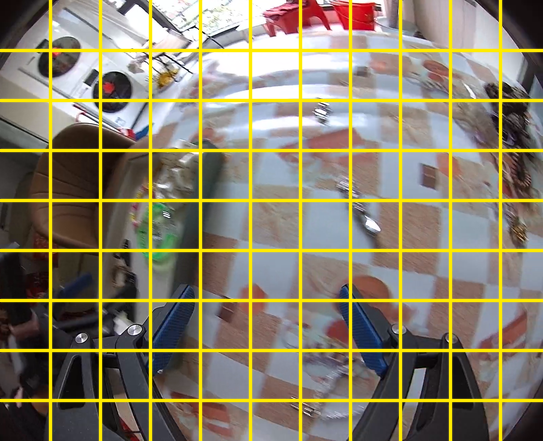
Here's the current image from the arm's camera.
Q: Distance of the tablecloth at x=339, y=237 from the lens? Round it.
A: 18cm
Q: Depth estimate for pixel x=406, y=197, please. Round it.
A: 16cm
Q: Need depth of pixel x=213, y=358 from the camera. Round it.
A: 20cm
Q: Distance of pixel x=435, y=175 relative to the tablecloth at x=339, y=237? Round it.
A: 12cm
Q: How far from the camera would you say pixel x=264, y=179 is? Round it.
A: 23cm
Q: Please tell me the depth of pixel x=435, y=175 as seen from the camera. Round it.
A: 15cm
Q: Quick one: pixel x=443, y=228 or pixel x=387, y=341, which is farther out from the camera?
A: pixel x=443, y=228
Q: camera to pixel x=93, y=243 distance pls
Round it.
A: 62cm
